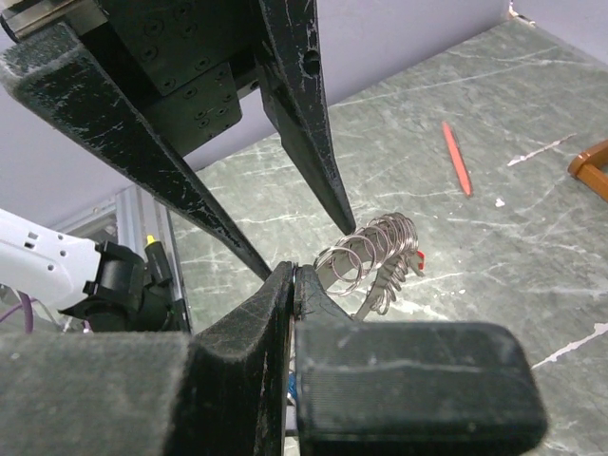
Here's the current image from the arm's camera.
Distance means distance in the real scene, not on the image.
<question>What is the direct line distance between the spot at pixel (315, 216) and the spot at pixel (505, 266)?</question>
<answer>25.5 centimetres.</answer>
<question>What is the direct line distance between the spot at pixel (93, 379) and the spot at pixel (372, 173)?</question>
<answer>55.2 centimetres.</answer>
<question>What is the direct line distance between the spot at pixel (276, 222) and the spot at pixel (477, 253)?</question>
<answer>27.7 centimetres.</answer>
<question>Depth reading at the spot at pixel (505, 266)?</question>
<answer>43.6 centimetres.</answer>
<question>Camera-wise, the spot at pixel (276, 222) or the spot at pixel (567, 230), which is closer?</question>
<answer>The spot at pixel (567, 230).</answer>
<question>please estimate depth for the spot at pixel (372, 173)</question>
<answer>56.3 centimetres.</answer>
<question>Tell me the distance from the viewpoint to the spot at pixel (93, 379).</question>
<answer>3.1 centimetres.</answer>
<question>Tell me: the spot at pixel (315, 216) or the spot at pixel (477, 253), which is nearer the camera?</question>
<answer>The spot at pixel (477, 253).</answer>
